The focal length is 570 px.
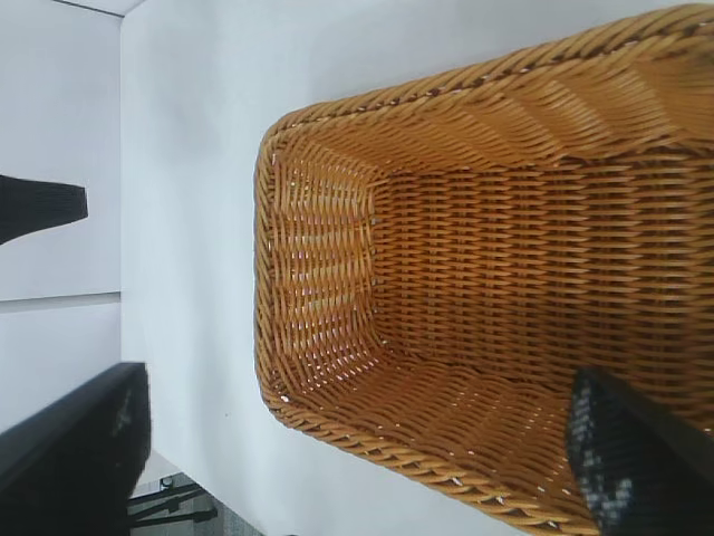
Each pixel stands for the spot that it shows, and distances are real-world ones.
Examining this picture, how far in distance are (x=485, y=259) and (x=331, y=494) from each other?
0.248m

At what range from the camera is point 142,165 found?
0.729 meters

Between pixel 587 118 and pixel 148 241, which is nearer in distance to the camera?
pixel 587 118

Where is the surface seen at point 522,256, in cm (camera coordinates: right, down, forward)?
(8.6, -0.6, 30.8)

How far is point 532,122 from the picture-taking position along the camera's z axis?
25.3 centimetres

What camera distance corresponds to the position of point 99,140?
2.569 ft

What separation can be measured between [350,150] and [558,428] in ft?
0.643

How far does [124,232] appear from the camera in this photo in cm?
78.4

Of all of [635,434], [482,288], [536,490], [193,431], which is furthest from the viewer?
[193,431]

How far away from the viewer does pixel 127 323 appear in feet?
2.563

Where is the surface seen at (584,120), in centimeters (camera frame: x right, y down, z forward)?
(9.6, -6.5, 24.7)

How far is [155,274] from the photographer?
2.316ft

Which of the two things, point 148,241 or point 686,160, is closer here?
point 686,160

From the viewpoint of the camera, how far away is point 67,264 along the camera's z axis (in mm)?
777

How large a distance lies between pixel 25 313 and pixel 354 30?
0.614 meters

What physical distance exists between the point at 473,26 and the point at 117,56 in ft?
2.081

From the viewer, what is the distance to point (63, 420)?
0.288ft

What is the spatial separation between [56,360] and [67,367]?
0.063 feet

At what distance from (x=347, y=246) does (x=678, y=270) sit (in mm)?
203

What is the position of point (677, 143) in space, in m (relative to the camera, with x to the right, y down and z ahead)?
(0.138, -0.056, 0.250)

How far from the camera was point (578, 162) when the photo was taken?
283 millimetres

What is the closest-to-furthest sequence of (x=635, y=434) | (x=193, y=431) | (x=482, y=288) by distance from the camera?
(x=635, y=434), (x=482, y=288), (x=193, y=431)

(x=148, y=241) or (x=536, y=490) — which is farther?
(x=148, y=241)
